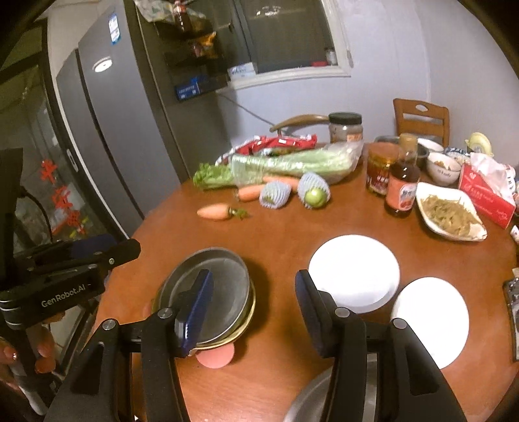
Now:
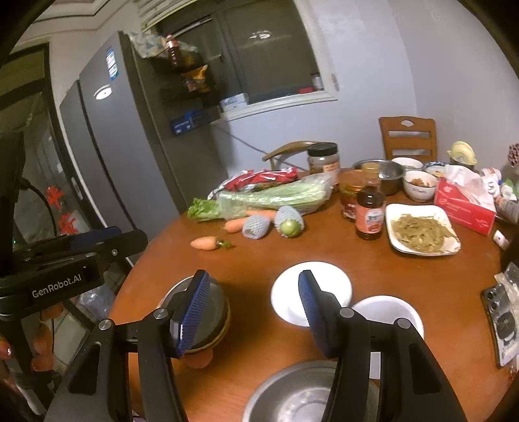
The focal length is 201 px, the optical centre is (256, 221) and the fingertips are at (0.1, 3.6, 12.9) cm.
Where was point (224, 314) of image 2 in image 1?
[249, 298]
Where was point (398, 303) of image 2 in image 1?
[445, 286]
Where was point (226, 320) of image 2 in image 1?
[252, 305]
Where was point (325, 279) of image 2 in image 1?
[370, 256]
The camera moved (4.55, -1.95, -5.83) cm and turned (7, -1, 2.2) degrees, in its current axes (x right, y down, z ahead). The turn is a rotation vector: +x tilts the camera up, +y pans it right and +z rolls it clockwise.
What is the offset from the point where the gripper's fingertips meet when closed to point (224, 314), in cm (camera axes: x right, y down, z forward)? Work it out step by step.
In image 1: (249, 298)
Lens distortion: too large to triangulate
Estimated depth ≈ 25.8 cm
Right of the camera ≈ -4.5 cm
Down from the camera ≈ 12.9 cm
From the fingertips = (right, down, depth) − fingertips = (-4.5, 12.9, 25.8) − (0.1, 3.6, 12.9) = (-4.6, 9.3, 12.9) cm
Between the fingers? no
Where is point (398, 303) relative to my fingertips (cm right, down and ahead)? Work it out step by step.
In image 1: (445, 286)
Lens distortion: too large to triangulate
Estimated depth ≈ 19.0 cm
Right of the camera ≈ 18.0 cm
Down from the camera ≈ 10.3 cm
From the fingertips = (right, down, depth) − fingertips = (18.0, 10.3, 19.0) − (0.1, 3.6, 12.9) = (17.9, 6.7, 6.1) cm
Between the fingers? no
